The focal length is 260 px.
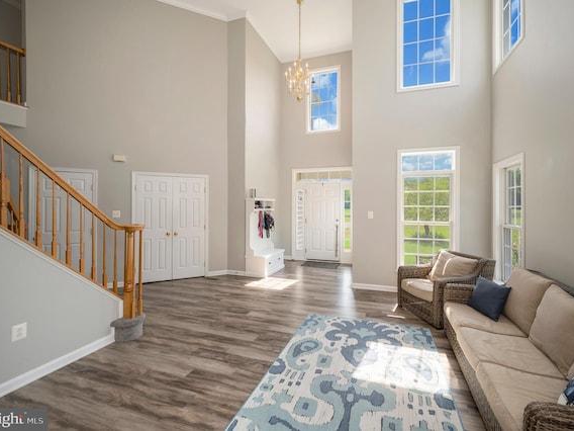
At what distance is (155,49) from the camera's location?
16.8 ft

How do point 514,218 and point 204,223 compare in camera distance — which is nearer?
point 514,218

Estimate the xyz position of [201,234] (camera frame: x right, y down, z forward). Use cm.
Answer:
(-177, 39, 557)

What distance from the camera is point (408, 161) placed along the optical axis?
429 centimetres

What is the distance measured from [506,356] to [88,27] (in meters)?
7.04

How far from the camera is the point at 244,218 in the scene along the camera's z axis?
5.64m

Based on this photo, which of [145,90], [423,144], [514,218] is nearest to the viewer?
[514,218]

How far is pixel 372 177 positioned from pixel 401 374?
10.1 ft

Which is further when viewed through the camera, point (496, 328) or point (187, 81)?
point (187, 81)

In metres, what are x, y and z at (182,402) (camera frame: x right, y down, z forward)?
(-0.76, 1.38, 1.97)

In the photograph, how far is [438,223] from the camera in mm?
4164

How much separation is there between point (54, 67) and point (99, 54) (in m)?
0.71

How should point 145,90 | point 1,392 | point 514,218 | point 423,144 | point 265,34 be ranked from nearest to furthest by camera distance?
point 1,392 < point 514,218 < point 423,144 < point 145,90 < point 265,34

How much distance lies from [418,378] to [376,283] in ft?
7.89

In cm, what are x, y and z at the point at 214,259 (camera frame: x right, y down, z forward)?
(-153, 94, 569)

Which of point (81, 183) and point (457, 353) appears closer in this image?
point (457, 353)

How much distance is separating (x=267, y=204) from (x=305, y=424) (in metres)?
4.95

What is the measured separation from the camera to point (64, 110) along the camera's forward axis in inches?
176

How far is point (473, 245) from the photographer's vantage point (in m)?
3.91

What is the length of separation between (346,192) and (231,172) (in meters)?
2.92

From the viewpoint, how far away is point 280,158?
7134mm

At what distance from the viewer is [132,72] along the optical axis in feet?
16.2

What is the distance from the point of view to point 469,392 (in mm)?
1958
